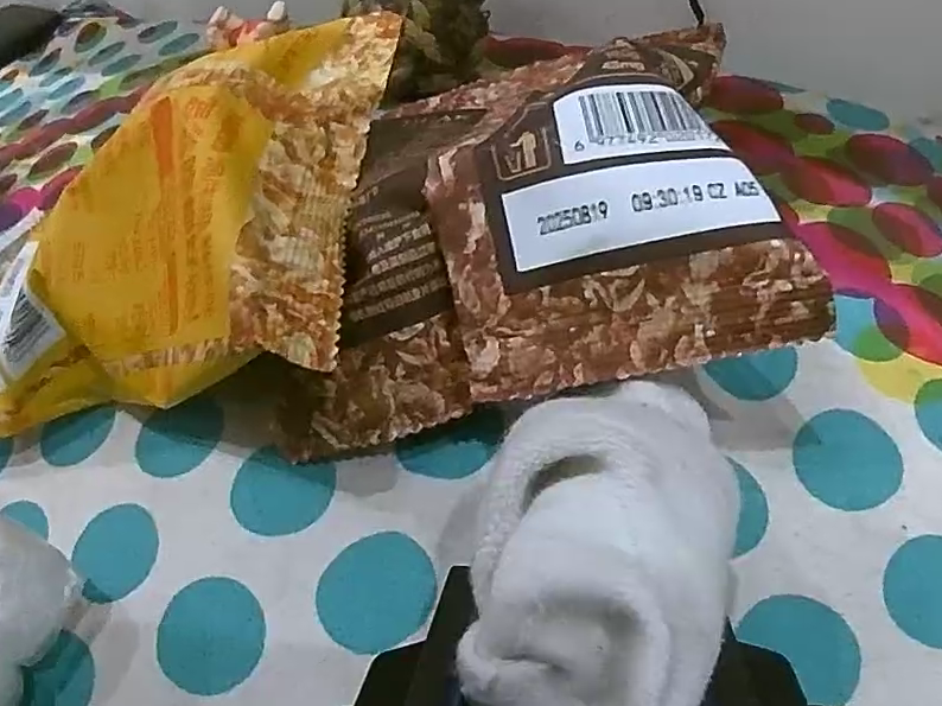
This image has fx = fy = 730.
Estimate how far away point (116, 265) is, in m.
0.132
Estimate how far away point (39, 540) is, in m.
0.113
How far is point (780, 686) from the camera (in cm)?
8.8
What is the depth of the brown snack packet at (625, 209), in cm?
13.1
